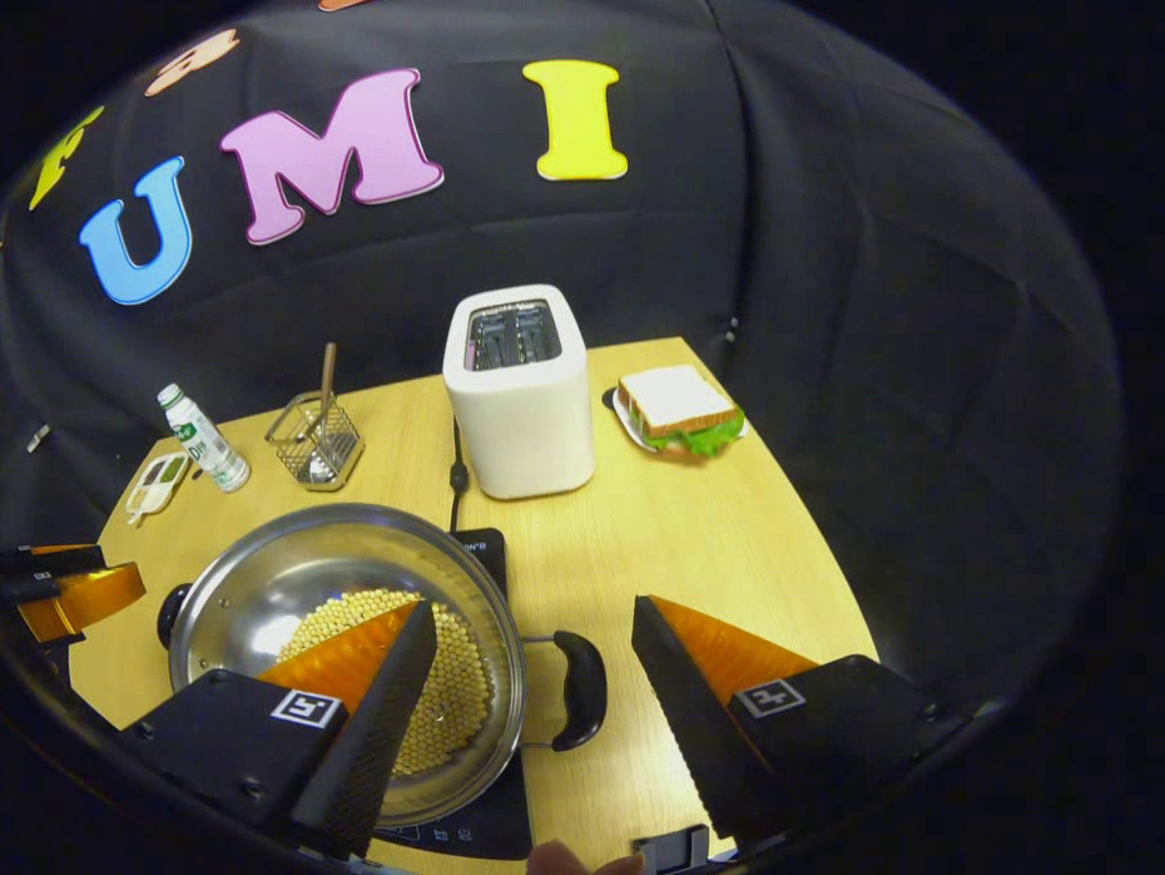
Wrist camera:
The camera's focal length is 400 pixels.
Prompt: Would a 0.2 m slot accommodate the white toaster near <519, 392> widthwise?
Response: Yes.

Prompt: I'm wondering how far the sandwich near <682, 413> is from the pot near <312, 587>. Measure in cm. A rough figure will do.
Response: 38

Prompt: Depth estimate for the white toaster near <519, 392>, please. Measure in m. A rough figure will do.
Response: 0.31

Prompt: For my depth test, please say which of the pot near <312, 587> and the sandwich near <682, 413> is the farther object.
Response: sandwich

